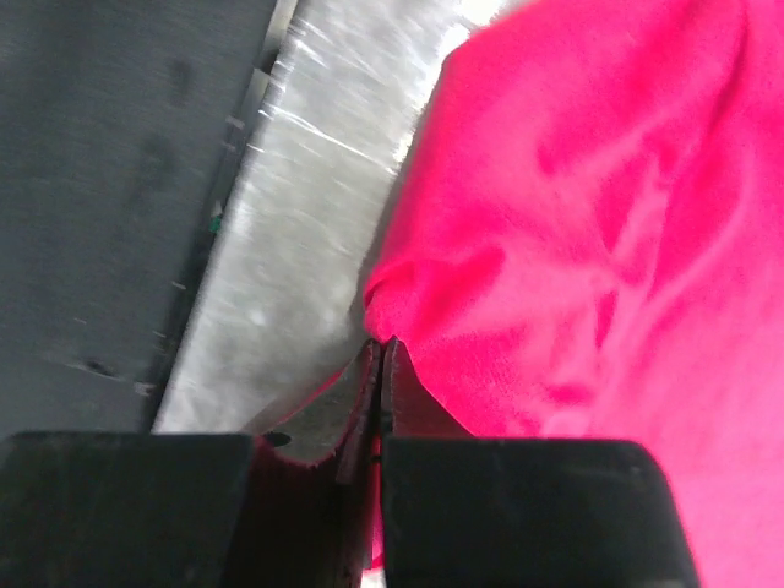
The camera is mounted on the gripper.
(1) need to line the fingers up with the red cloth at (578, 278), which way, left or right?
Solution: Right
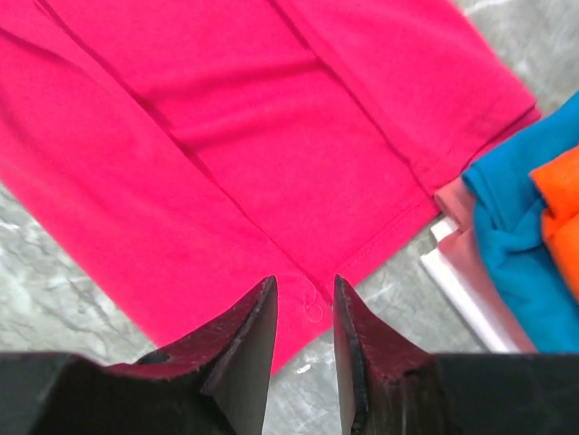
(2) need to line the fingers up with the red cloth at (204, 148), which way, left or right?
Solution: Left
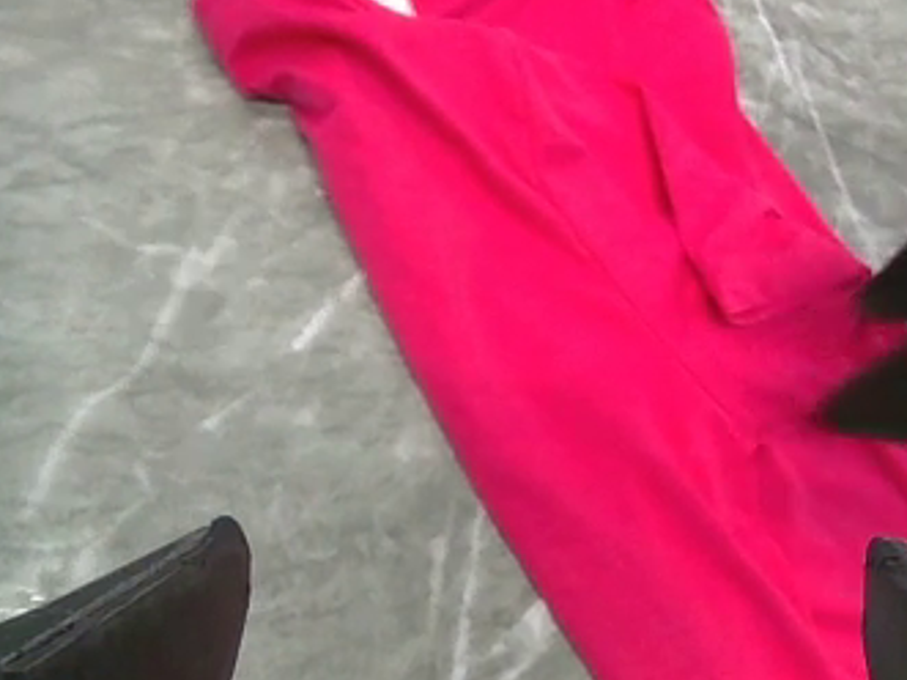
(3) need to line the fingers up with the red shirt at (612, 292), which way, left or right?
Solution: Right
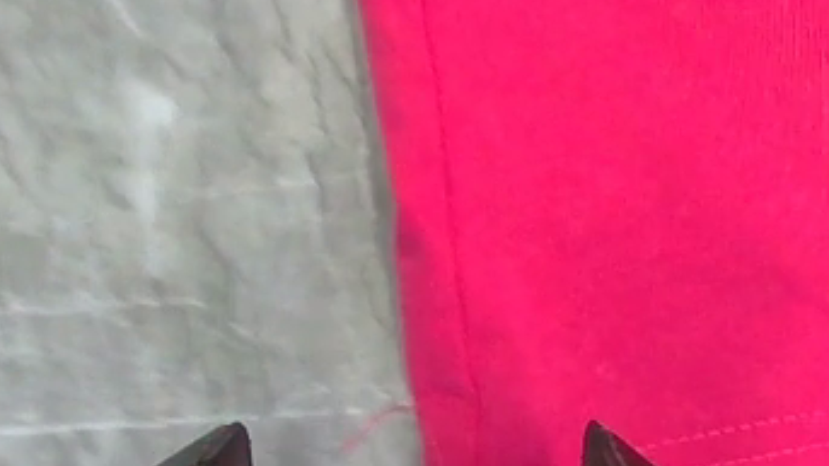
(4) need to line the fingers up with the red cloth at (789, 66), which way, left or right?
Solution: Right
